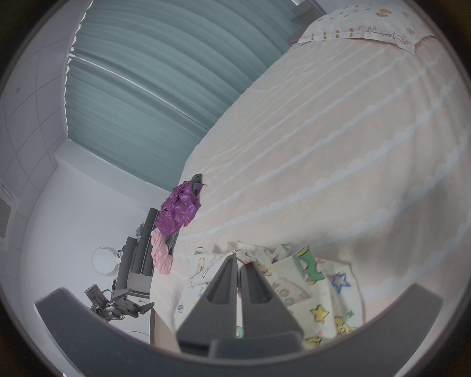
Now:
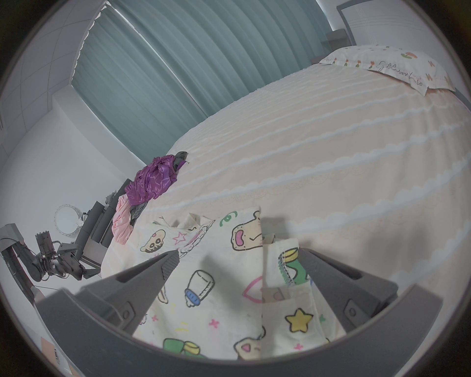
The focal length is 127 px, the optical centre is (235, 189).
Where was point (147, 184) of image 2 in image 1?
[174, 215]
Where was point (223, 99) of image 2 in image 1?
[217, 108]
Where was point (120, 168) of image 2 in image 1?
[140, 199]
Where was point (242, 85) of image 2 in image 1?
[230, 89]
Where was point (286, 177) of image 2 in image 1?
[306, 192]
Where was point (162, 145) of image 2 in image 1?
[174, 167]
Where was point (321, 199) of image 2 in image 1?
[341, 211]
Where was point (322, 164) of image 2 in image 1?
[337, 172]
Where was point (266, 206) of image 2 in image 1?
[293, 224]
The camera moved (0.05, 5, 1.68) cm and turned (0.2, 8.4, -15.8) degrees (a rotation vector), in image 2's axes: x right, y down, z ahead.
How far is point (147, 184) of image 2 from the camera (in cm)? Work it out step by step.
Match in image 1: (174, 215)
Lens distortion: too large to triangulate
Depth by eye ≈ 50.0 cm
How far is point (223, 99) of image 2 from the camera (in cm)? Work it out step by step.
Match in image 1: (217, 108)
Lens distortion: too large to triangulate
Depth by eye ≈ 121.9 cm
